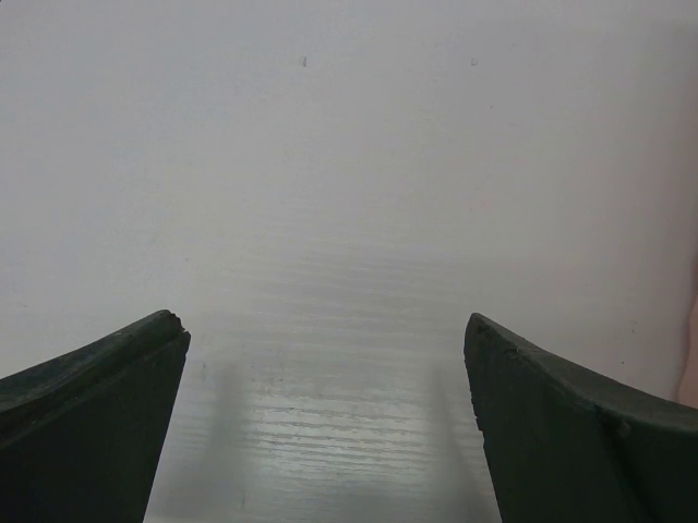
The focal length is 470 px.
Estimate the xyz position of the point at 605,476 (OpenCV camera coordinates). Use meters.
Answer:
(0.040, 0.033, 0.073)

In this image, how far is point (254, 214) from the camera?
211 mm

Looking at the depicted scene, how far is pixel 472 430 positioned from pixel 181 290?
0.127 meters

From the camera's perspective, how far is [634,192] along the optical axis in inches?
8.53

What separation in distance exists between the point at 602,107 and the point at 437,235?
0.115 meters

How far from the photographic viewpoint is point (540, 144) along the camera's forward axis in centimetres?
22.9

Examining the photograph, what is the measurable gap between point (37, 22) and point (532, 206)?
293 millimetres

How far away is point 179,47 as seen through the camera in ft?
0.850

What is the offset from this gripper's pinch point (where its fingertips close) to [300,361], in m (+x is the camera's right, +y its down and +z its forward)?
(-0.010, 0.020, 0.033)

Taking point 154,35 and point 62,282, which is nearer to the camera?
point 62,282

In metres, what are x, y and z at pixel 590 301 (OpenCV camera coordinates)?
(0.098, 0.016, 0.194)

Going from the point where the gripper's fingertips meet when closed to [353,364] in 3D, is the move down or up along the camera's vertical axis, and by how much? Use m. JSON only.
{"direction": "down", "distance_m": 0.021}

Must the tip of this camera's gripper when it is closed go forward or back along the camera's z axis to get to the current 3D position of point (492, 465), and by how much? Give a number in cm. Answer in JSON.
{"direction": "back", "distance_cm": 2.6}

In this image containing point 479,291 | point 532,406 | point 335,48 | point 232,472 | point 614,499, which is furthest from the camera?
point 335,48

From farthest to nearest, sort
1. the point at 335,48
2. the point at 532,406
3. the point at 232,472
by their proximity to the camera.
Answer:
the point at 335,48 > the point at 232,472 > the point at 532,406

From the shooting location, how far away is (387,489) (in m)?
0.163

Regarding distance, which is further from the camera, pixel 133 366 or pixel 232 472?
pixel 232 472

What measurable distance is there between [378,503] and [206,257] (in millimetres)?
118

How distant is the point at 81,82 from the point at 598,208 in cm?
26.6

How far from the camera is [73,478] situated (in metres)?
0.084

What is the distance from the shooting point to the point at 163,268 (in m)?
0.199

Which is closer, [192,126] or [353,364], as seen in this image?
[353,364]

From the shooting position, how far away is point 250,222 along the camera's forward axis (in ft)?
0.687

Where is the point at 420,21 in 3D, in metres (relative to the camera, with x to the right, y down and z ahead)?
(0.040, -0.136, 0.268)

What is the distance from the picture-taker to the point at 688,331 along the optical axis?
188 mm

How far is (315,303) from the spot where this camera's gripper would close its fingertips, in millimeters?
44

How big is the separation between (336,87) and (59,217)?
147 millimetres
